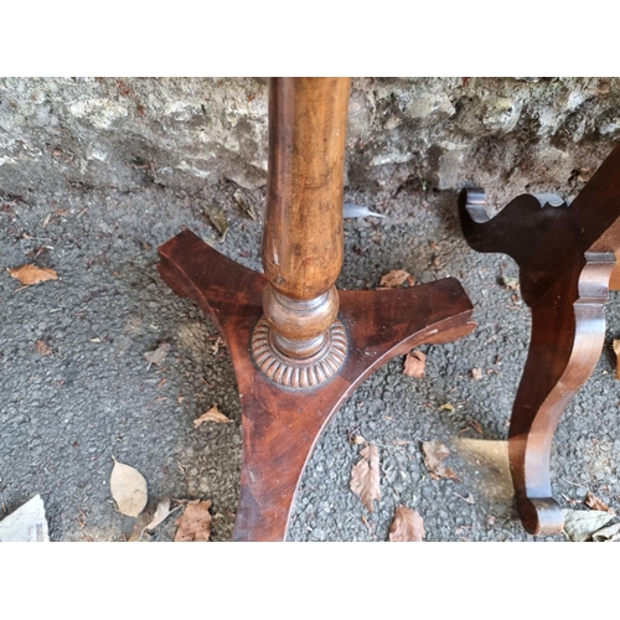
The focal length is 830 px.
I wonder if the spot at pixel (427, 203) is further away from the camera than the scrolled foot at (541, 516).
yes
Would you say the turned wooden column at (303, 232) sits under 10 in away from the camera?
no
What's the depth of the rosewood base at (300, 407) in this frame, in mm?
913 mm
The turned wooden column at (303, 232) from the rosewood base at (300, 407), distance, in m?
0.253 m
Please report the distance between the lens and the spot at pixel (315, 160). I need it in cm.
67.7 cm
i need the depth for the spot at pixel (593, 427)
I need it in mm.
1013 mm
